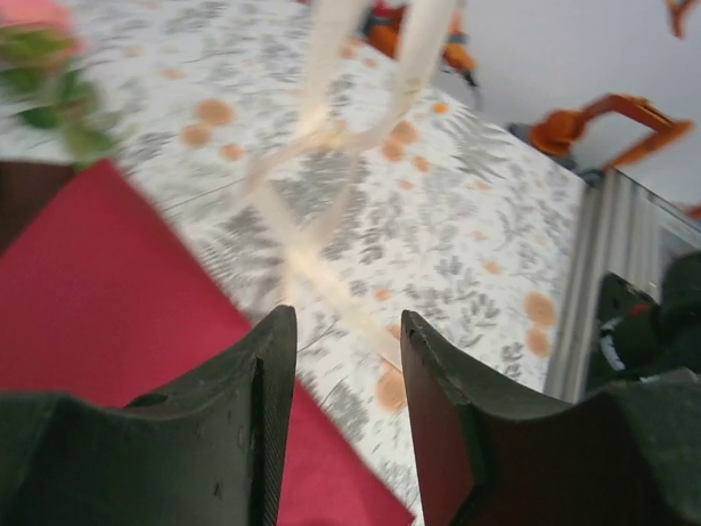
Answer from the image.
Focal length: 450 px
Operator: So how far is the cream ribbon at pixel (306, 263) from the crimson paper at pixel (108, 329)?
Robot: About 17.6 centimeters.
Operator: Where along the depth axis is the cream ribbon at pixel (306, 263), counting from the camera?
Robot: Its depth is about 41.3 centimeters.
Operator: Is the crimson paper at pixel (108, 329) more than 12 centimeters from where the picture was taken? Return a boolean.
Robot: true
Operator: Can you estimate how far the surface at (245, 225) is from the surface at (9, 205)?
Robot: roughly 18.6 centimeters
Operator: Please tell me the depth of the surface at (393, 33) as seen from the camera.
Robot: 66.6 centimeters, roughly.
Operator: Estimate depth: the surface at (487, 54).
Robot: 63.1 centimeters or so.
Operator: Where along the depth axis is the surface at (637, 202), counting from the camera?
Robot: About 64.5 centimeters.
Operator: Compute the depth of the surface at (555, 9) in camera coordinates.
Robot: The camera is 55.9 centimeters from the surface at (555, 9).
